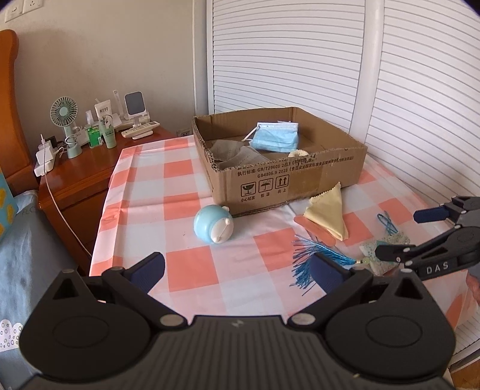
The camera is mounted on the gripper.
Tell me the width of the blue round toy in the real world. [centimetres]
Answer:
4.6 cm.
Find which of the blue face mask and the cardboard box at 264,186 lies farther from the camera.
Answer:
The blue face mask.
Find the real distance, not the image one, between the blue face mask at 274,137 and the blue round toy at 214,221. [centimetres]
Answer:
24.1 cm.
depth from camera for the blue round toy
[centimetres]
Answer:
24.5 cm.
